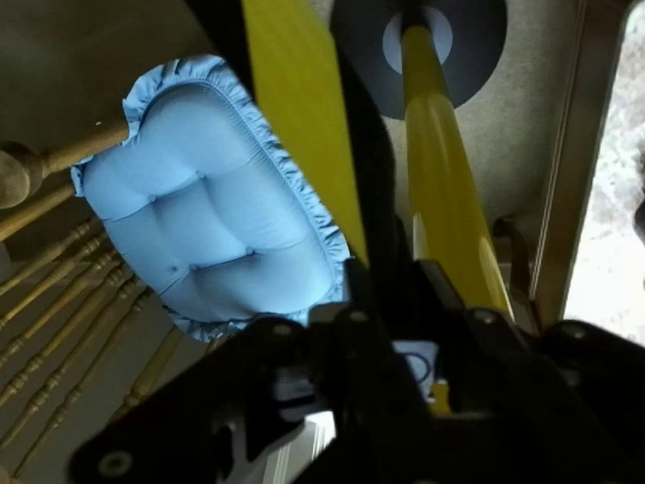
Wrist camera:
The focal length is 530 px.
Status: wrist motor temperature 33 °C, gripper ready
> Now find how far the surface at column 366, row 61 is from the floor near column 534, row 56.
Approximately 0.340 metres.
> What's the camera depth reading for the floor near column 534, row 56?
The depth is 1.110 metres.
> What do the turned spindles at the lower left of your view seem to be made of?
They seem to be made of wood.
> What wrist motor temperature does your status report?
33 °C
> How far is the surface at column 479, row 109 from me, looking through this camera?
Roughly 1.180 metres.
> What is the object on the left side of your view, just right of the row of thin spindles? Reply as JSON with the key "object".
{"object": "chair cushion"}
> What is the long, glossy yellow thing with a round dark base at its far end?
A yellow pole or handle
